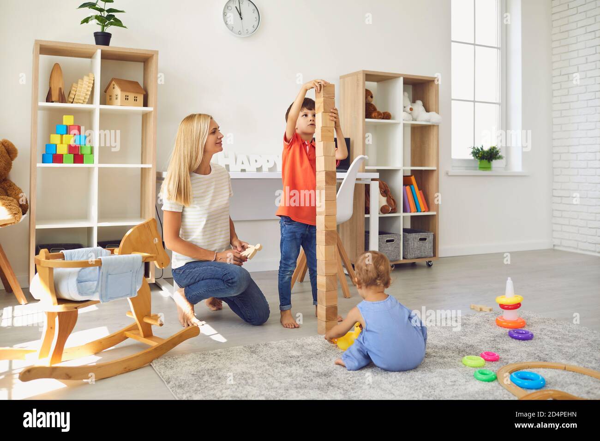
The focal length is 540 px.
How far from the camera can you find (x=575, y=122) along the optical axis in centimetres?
494

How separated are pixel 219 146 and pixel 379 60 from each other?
237 cm

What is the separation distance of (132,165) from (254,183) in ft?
3.05

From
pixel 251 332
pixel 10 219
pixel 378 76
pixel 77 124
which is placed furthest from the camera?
pixel 378 76

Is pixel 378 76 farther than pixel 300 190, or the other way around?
pixel 378 76

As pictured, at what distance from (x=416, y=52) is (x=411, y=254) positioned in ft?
5.57

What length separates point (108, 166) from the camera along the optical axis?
3.07 m

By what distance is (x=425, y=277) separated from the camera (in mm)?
3611

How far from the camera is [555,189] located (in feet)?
17.0

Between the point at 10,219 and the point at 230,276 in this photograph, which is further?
the point at 10,219

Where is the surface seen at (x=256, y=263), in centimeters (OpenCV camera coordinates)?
(-31, 31, 388)

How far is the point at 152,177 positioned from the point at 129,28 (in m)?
1.02

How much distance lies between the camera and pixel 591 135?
188 inches

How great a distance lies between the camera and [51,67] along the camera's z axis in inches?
127

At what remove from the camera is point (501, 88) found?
5.02 meters

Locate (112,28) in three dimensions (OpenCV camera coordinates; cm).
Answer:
(-117, -120, 338)

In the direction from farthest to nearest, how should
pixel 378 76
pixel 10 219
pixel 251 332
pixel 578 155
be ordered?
1. pixel 578 155
2. pixel 378 76
3. pixel 10 219
4. pixel 251 332

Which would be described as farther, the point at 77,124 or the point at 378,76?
the point at 378,76

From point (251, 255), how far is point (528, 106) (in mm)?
3784

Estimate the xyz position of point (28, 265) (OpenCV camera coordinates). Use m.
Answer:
(-1.62, 0.27, 3.23)

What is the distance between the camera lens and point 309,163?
2.54 metres

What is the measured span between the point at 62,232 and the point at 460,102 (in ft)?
11.1

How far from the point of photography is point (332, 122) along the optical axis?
2.18m
